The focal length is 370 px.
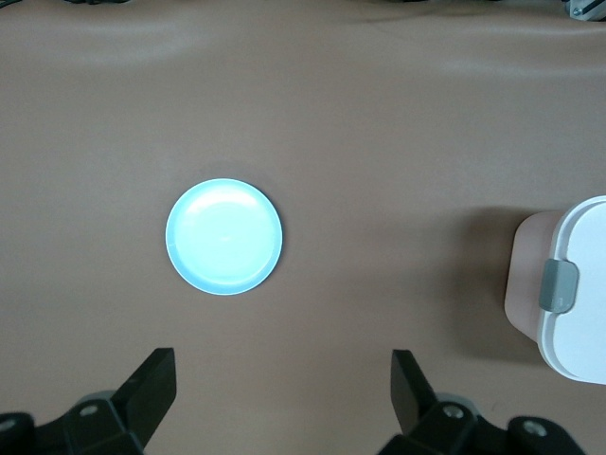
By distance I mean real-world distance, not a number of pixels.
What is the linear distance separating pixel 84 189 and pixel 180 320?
0.266 m

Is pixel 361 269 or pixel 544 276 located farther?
pixel 361 269

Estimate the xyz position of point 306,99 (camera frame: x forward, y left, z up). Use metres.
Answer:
(0.585, 0.000, 0.211)

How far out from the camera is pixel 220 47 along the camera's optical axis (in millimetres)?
580

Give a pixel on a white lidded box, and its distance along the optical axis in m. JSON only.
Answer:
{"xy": [577, 284], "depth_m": 0.448}

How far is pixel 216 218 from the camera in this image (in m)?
0.593

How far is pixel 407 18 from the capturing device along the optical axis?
1.892 feet

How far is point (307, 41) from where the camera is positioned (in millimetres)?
579

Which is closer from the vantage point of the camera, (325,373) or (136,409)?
(136,409)

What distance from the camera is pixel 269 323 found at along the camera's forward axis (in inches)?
23.97

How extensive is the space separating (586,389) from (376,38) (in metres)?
0.678

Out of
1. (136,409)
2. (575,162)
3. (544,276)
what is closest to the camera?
(136,409)

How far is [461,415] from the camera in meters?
0.102

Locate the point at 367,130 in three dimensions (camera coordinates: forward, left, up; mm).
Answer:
(589, -99, 162)

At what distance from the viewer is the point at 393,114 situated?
587 mm

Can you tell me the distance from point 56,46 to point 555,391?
996 mm

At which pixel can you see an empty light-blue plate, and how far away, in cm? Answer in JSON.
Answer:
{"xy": [224, 237], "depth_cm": 59.5}

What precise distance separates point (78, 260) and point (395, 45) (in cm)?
62.3

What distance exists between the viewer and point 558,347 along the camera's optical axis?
45.5 centimetres
